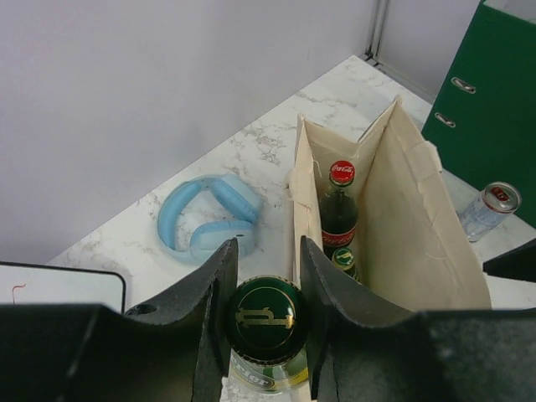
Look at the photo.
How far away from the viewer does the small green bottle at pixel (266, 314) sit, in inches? About 4 in.
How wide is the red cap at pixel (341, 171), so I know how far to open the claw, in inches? About 1 in across.
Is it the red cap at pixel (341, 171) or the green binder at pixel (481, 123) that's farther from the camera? The green binder is the more distant one.
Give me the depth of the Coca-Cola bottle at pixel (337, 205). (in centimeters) 41 cm from the camera.
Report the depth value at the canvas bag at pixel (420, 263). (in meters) 0.37 m from the camera.
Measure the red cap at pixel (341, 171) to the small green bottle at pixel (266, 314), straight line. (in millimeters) ~282 mm
